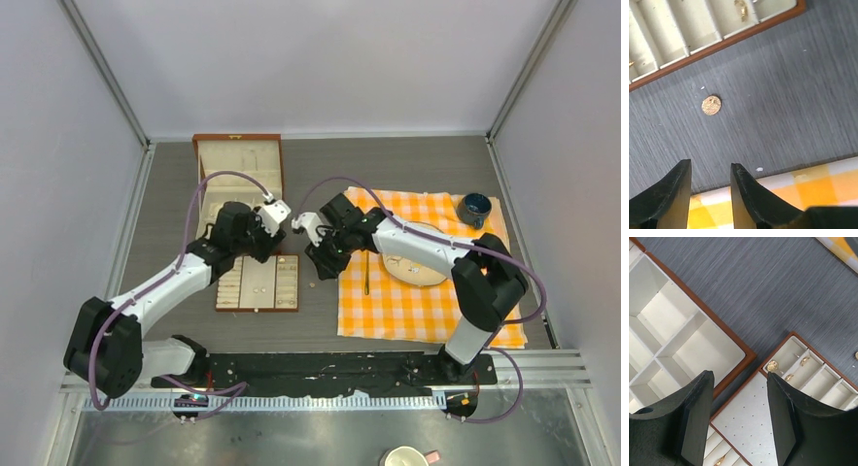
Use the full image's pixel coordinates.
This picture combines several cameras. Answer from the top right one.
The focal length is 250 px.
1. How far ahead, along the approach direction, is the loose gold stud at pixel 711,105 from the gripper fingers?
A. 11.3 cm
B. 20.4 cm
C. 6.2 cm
C
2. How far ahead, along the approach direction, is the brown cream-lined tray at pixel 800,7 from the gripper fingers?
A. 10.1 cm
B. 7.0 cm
B
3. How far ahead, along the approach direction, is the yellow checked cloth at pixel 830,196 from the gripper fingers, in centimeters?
0.8 cm
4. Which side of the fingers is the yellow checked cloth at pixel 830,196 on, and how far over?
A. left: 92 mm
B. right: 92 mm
B
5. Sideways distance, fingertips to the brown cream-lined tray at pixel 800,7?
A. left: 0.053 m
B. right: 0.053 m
B
